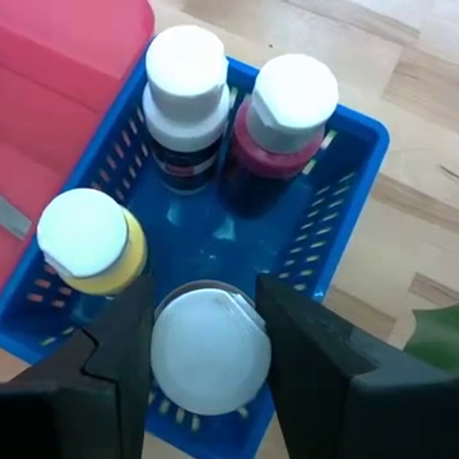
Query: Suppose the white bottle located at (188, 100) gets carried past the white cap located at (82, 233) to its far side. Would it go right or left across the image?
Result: Left.
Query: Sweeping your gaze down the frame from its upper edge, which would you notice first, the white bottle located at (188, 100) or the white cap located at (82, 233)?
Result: The white bottle.
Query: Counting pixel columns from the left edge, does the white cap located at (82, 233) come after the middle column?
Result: No.
